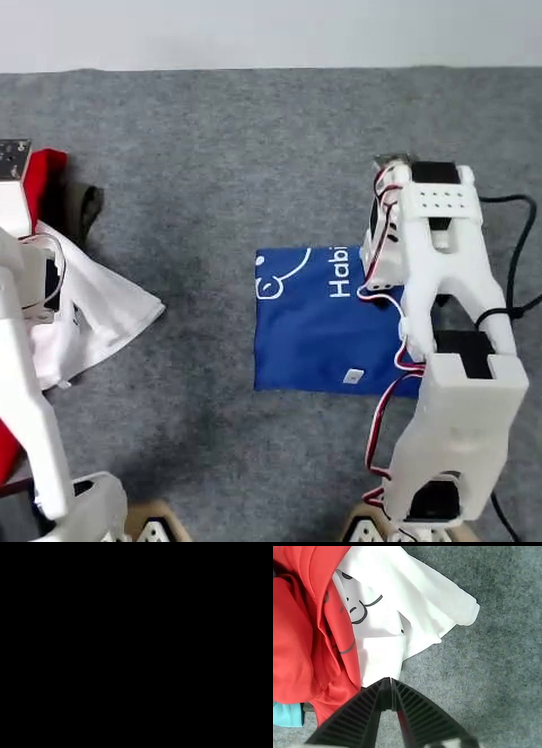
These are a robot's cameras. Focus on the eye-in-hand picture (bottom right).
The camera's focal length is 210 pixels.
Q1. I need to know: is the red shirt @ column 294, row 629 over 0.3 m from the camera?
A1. Nope

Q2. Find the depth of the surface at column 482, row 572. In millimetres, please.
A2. 221 mm

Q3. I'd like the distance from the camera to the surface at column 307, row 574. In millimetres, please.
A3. 147 mm

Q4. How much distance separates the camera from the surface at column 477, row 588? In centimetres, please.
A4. 22.4 cm

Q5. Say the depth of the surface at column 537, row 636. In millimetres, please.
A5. 234 mm

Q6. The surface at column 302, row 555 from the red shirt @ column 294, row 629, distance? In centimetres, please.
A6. 5.2 cm

